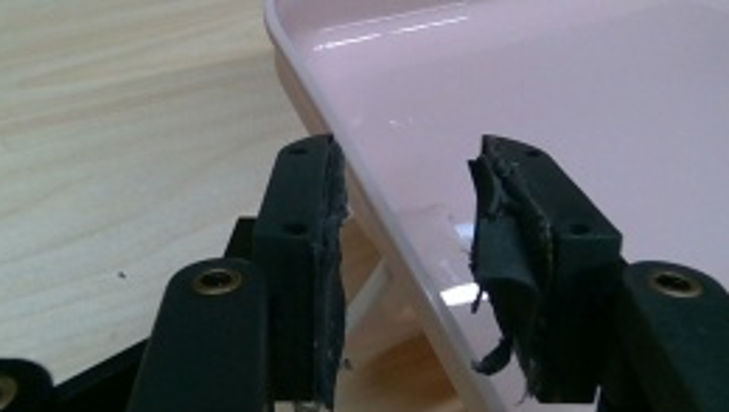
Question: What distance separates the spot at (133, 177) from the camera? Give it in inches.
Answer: 8.8 inches

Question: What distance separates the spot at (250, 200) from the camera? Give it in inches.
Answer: 9.0 inches

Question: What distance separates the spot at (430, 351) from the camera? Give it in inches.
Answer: 8.6 inches

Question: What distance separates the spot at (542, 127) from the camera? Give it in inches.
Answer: 6.6 inches

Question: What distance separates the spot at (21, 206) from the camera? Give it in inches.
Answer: 8.2 inches

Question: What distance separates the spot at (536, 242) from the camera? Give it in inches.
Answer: 3.1 inches

